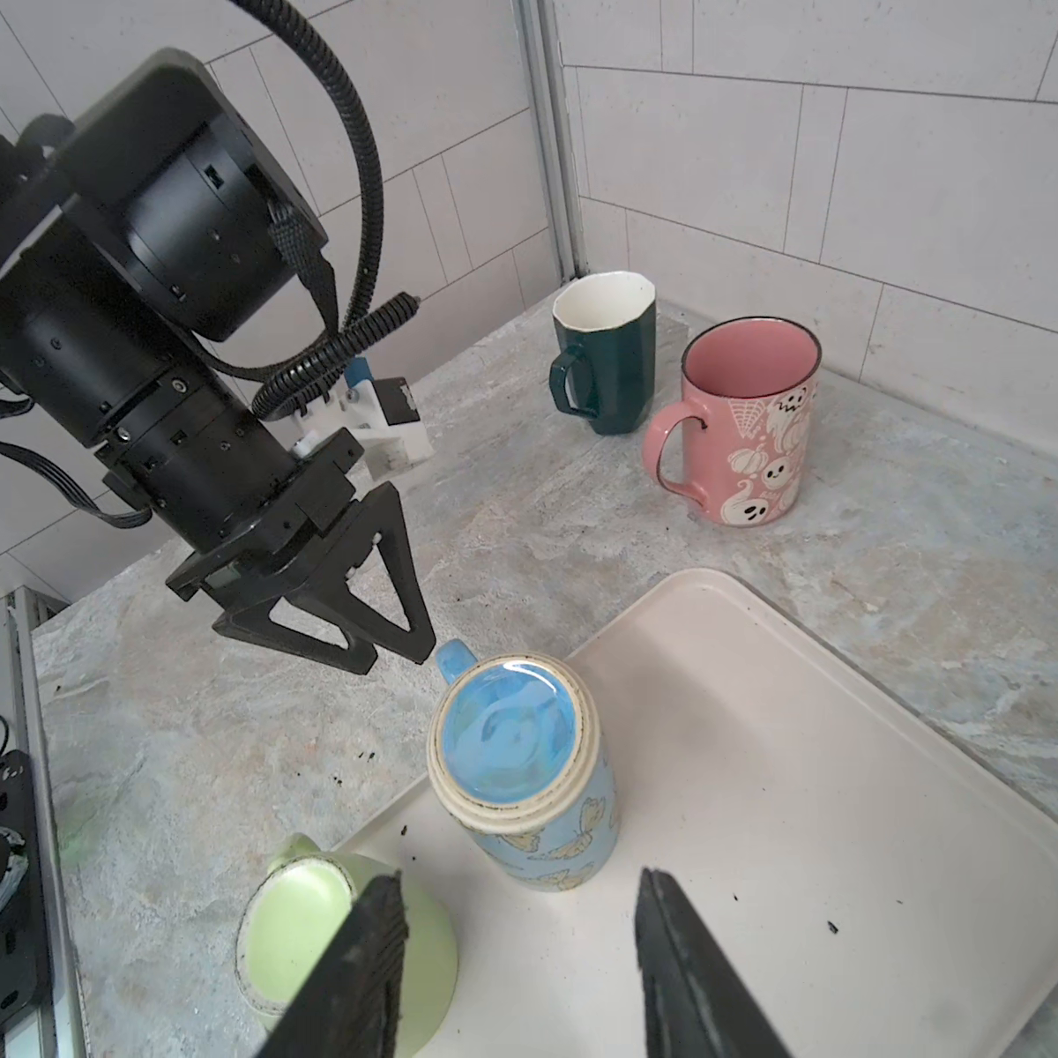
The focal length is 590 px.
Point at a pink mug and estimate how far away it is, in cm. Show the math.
Position in the image: (751, 361)
Edge pixels: (668, 407), (807, 430)
Apparent size = sqrt((807 - 668)**2 + (430 - 407)**2) = 141 px
Real size ~ 9.5 cm
Distance from the camera = focal length * real size / apparent size = 590 * 9.5 / 141 = 39.8 cm
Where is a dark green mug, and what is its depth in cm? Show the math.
Position in the image: (615, 302)
Edge pixels: (559, 351), (654, 354)
Apparent size = sqrt((654 - 559)**2 + (354 - 351)**2) = 95 px
Real size ~ 8.0 cm
Distance from the camera = focal length * real size / apparent size = 590 * 8.0 / 95 = 49.7 cm
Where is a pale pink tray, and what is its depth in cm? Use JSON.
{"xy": [815, 813], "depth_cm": 32.9}
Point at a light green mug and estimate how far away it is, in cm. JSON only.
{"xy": [304, 897], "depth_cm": 26.1}
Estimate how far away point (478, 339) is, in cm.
78.6
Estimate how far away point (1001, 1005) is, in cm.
26.6
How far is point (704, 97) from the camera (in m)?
0.531
